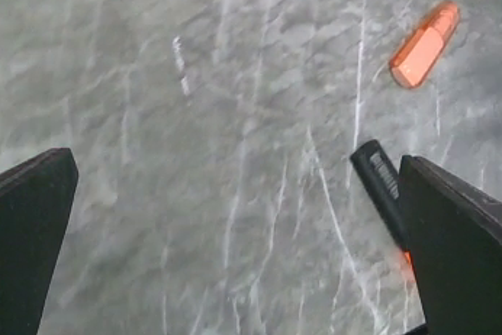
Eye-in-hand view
left or right of the gripper, the orange highlighter?
I'm going with right.
Would the orange highlighter remain out ahead of the end effector after it moves 40 centimeters forward?
Nope.
